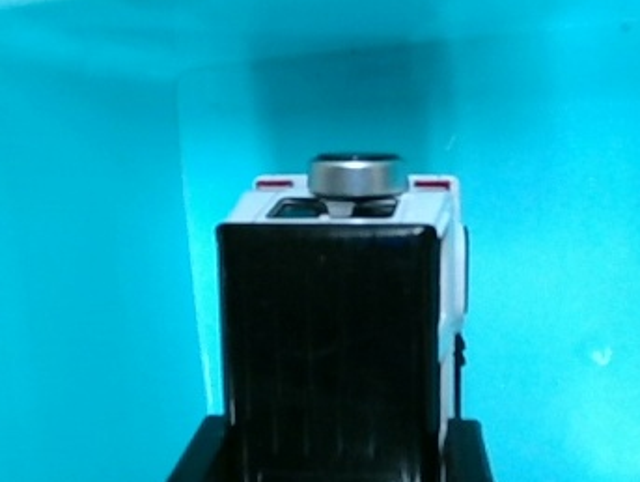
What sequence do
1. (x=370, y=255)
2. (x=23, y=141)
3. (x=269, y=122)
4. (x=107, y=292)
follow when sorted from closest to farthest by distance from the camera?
1. (x=370, y=255)
2. (x=23, y=141)
3. (x=107, y=292)
4. (x=269, y=122)

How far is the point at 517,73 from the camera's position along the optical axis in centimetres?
22.5

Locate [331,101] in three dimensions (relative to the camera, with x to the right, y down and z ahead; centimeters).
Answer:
(0.4, -4.9, 25.1)

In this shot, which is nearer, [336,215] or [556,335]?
[336,215]

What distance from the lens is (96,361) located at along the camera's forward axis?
0.230m

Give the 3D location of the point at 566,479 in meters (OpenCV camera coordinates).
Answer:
(0.083, 0.080, 0.241)

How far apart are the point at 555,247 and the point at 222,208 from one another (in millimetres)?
119

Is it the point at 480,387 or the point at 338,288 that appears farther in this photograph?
the point at 480,387

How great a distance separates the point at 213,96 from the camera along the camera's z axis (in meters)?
0.264

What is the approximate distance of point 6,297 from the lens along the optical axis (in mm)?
201

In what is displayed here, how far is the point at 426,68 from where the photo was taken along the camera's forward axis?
9.34 inches

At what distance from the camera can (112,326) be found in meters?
0.237

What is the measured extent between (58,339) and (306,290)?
0.337ft

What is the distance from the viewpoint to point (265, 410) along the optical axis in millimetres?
150

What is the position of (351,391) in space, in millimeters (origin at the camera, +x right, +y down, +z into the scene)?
(7, 30, 146)

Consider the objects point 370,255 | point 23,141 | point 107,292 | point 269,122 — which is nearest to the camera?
point 370,255

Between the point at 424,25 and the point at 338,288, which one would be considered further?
the point at 424,25

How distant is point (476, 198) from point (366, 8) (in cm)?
7.5

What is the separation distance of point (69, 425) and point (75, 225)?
0.058m

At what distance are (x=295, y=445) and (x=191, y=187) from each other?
14.2 cm

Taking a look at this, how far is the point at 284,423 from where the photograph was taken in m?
0.150

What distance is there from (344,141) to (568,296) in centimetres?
9.2

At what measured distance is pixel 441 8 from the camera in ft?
0.663
